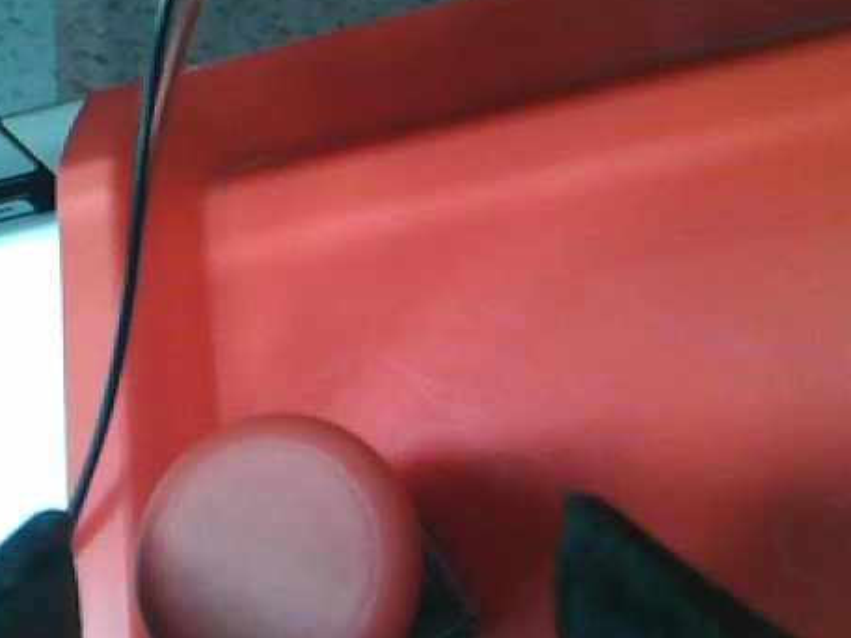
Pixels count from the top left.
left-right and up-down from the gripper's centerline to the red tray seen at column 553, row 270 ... Right 5.0 cm / up 1.1 cm.
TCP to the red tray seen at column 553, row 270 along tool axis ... 9.5 cm.
